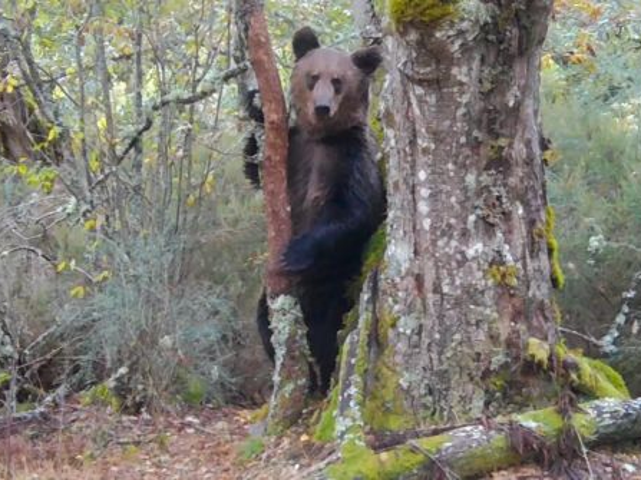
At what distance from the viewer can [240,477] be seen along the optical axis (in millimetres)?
6557

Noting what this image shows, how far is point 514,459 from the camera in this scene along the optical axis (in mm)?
5462

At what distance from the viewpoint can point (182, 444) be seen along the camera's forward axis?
25.0 feet

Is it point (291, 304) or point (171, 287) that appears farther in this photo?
point (171, 287)

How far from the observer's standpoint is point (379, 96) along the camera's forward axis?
768cm

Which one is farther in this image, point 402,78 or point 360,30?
point 360,30

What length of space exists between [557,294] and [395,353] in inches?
130

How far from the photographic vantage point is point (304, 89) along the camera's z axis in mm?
7643

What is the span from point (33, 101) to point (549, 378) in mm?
4994

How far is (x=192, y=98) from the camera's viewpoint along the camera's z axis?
26.0 feet

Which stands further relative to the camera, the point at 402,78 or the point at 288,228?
the point at 288,228

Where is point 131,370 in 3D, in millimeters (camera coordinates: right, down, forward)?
(-1331, 918, 8315)

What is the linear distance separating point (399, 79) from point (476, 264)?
99 cm

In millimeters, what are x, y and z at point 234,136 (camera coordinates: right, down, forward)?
(-760, -912, 10432)

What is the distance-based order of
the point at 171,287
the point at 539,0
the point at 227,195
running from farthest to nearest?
the point at 227,195
the point at 171,287
the point at 539,0

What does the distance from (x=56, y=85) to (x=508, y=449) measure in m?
5.20

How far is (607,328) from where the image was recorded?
896 cm

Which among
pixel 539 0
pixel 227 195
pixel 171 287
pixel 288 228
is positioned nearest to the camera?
pixel 539 0

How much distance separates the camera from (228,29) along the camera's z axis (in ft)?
27.1

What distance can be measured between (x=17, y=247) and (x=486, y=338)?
4.28 m

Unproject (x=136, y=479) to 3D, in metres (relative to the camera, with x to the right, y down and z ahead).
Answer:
(-1.07, 1.39, 6.87)

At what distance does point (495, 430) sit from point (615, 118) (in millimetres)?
5809

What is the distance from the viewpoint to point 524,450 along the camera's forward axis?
5.46 m
